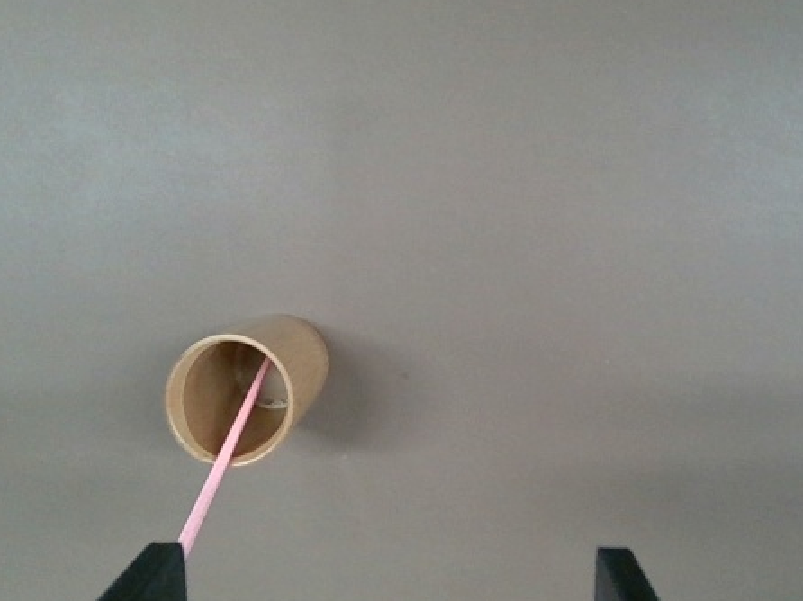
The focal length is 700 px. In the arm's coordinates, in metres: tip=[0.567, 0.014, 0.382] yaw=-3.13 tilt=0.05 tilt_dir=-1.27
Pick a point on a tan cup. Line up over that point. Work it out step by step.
Tan cup: pixel (297, 362)
Going straight down, the gripper lands at: (431, 352)
Error right in the image ≈ -0.086 m
Error up in the image ≈ 0.006 m
Image right, in the arm's axes = (cos(yaw), sin(yaw)) = (cos(-3.13), sin(-3.13)) = (-1.000, -0.012)
Image up, in the arm's axes = (-sin(yaw), cos(yaw)) = (0.012, -1.000)
Move = error right * image right + error up * image up = -0.086 * (-1.000, -0.012) + 0.006 * (0.012, -1.000) = (0.086, -0.005) m
New position = tip + move = (0.567, 0.014) + (0.086, -0.005) = (0.653, 0.009) m
Length of the move = sqrt(0.086^2 + (-0.005)^2) = 0.086 m
Already lined up (within 0.02 m)? 0.086 >= 0.02, so no
